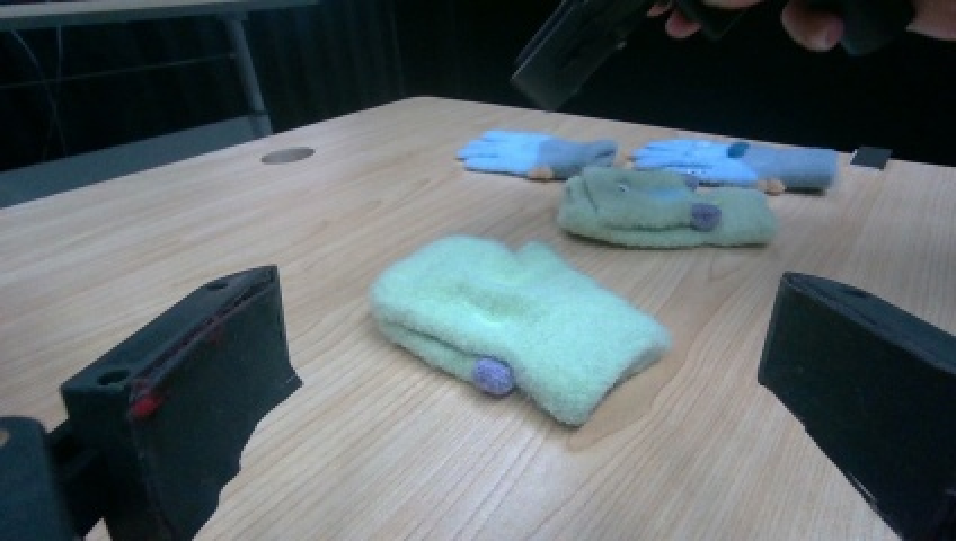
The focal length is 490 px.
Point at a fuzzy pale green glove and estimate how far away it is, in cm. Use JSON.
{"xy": [634, 208], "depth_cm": 25.9}
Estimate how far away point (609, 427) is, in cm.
16.6
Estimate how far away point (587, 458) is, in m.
0.156
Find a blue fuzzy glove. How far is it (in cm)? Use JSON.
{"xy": [528, 154], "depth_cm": 39.0}
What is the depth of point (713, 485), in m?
0.145
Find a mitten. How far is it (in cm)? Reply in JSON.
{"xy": [490, 309], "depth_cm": 20.1}
